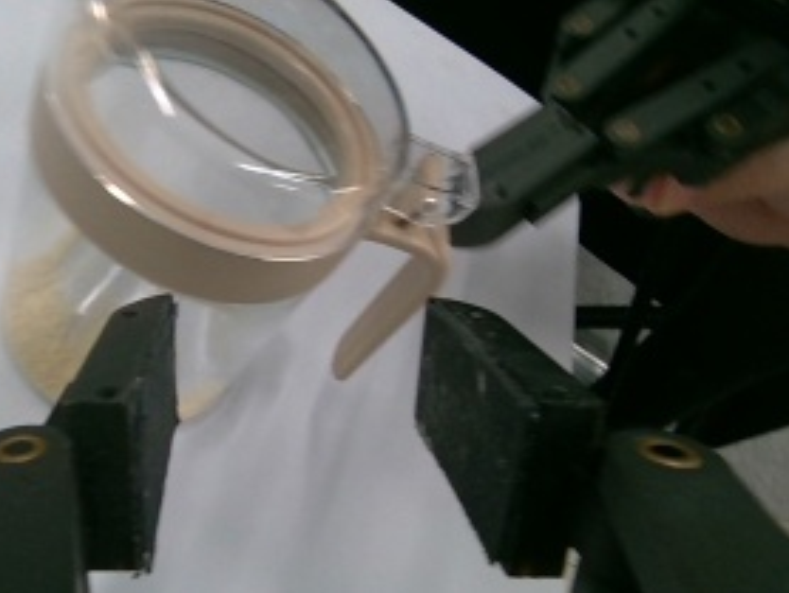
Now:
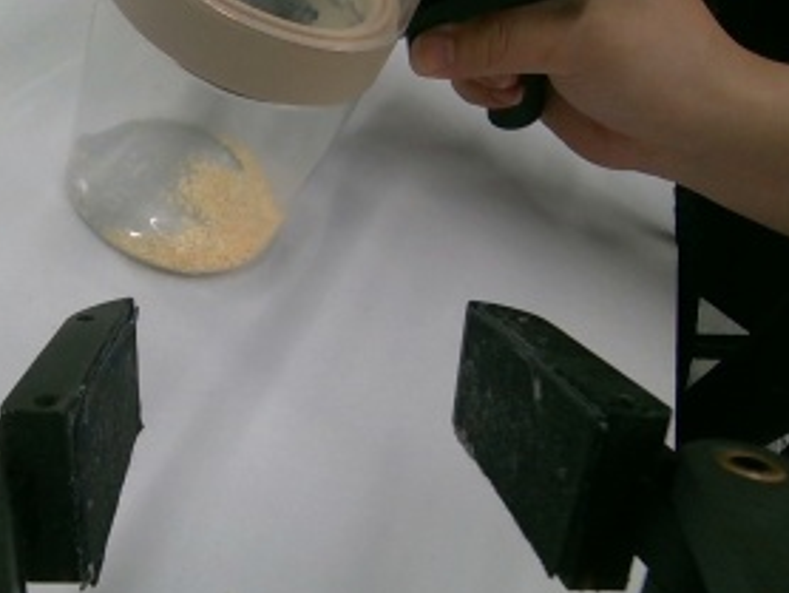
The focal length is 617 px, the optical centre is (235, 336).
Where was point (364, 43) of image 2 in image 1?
moved
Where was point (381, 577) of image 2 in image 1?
[286, 577]
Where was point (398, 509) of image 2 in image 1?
[304, 509]
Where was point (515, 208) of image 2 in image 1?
hidden
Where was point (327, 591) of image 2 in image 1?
out of view
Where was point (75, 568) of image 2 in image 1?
on the gripper
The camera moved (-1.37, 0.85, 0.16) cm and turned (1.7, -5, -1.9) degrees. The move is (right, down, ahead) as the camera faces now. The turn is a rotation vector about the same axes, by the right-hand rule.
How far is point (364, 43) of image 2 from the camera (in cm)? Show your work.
In image 1: it moved, so can't triangulate
Depth ~ 15.0 cm
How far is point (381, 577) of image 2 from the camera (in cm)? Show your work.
In image 1: (286, 577)
Lens distortion: small
Corrected for the turn = (286, 577) rotated by (-1.7, 5, 1.9) degrees = (333, 604)
Disparity in x = 333 - 381 = -48 px
Pixels from centre = 333 - 235 = 98 px
Depth = (focal length * move right - pixels from centre * move ahead) / disparity = (617 * (-1.37) - 98 * 0.16) / (-48) = (-845.29 - 15.68) / (-48) = -860.97 / (-48) = 17.9 cm
